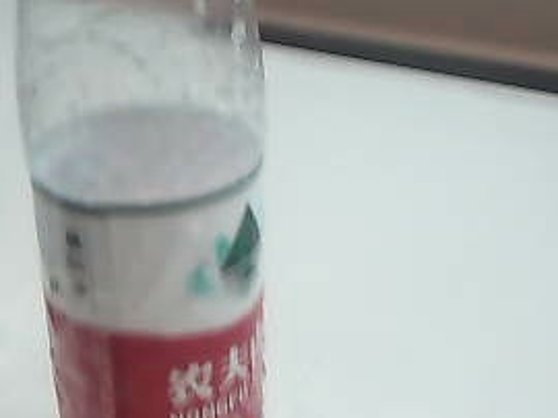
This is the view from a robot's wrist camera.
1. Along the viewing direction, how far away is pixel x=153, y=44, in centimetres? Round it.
Along the camera's viewing axis, pixel x=153, y=44 is 21 centimetres out.
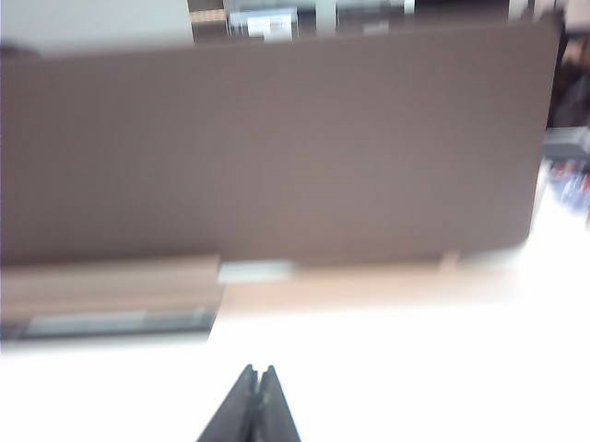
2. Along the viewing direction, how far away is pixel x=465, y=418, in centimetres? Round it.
Along the camera's viewing axis, pixel x=465, y=418 is 39 centimetres out.
